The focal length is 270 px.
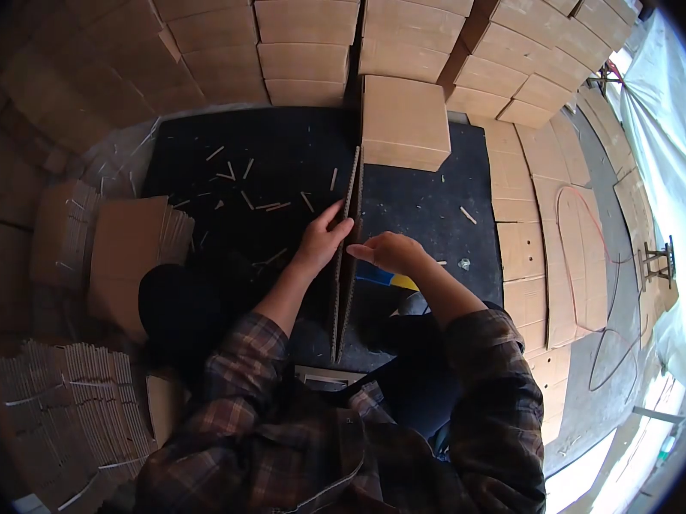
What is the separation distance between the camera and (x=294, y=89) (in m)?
0.709

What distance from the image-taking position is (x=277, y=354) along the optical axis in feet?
1.086

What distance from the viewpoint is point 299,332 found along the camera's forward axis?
2.349 ft

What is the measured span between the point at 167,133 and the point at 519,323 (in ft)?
4.668

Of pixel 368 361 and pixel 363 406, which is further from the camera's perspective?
pixel 368 361

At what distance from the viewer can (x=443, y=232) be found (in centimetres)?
76.1

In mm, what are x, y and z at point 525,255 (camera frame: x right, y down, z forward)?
(633, 1, 764)

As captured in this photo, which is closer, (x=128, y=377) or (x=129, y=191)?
(x=128, y=377)

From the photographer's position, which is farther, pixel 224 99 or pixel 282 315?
pixel 224 99

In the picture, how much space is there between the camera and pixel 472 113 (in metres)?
0.827

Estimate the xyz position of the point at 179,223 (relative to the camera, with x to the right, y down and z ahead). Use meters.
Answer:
(-0.458, -0.093, 0.643)

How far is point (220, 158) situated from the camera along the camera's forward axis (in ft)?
2.494

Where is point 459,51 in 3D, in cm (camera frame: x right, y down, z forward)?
(35.2, -59.5, 54.5)

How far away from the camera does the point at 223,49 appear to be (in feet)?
1.730

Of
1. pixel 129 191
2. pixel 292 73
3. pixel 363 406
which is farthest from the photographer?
pixel 129 191

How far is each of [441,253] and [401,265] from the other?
44.7cm

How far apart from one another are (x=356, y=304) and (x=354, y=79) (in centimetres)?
71.0

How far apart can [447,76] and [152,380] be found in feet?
3.797

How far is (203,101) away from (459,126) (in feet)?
3.137

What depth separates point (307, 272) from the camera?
39.8cm

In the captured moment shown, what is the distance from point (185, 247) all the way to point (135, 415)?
512 mm

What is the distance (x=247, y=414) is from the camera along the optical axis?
0.249 m

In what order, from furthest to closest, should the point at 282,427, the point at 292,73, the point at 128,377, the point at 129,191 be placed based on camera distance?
the point at 129,191, the point at 292,73, the point at 128,377, the point at 282,427
